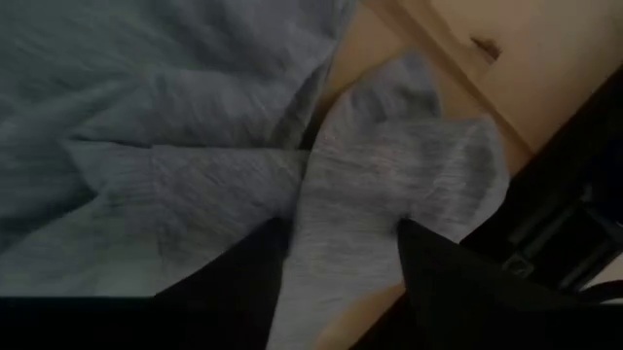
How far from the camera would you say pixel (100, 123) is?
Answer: Approximately 4 inches.
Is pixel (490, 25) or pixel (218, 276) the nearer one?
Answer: Pretty sure it's pixel (218, 276).
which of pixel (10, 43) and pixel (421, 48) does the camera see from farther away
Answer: Pixel (421, 48), it's more distant.
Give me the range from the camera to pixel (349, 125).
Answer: 4 inches or so.
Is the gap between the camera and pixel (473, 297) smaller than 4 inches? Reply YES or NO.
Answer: YES.
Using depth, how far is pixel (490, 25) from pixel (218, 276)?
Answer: Around 5 inches, point to point.
